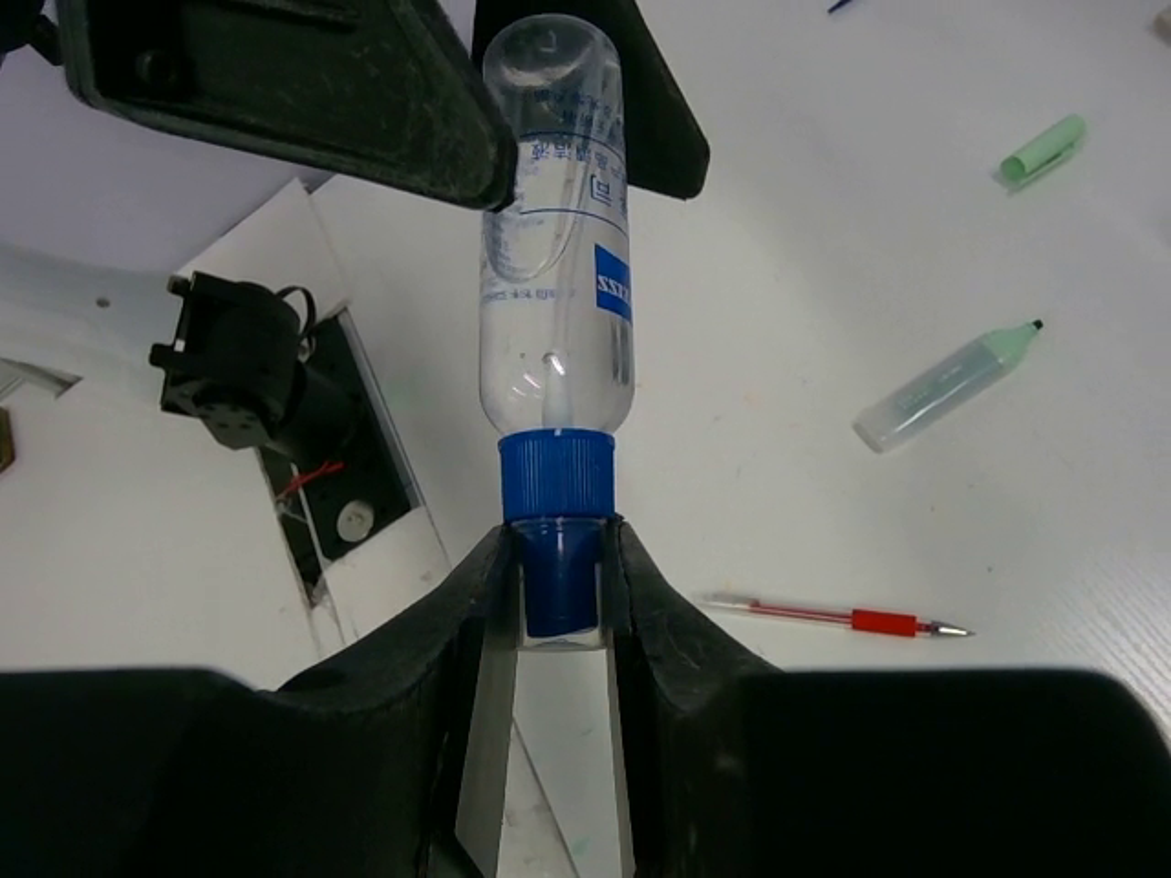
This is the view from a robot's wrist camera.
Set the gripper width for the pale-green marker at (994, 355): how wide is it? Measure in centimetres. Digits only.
2.3
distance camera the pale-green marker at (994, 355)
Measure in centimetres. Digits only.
36.7
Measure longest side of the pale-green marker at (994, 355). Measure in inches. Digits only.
4.2
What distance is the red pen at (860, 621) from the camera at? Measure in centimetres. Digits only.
35.1
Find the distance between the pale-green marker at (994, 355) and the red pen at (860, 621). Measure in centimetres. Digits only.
15.2
